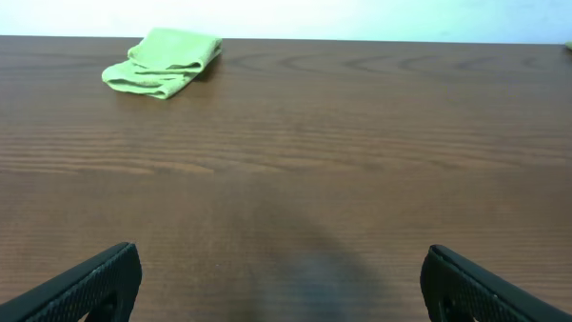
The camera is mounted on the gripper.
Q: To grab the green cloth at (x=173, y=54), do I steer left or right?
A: left
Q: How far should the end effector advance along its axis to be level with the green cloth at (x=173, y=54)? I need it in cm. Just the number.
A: 40.8
